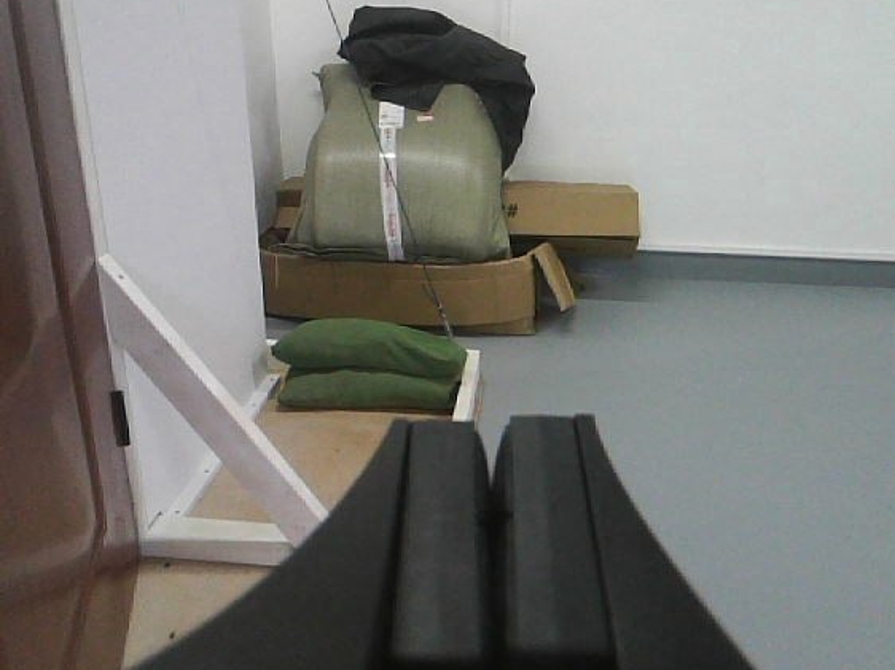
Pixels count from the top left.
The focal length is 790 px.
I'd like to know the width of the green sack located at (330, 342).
About 0.4 ft, judging by the image.

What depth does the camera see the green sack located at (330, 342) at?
Approximately 6.3 ft.

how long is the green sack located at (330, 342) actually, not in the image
Looks like 1.5 ft.

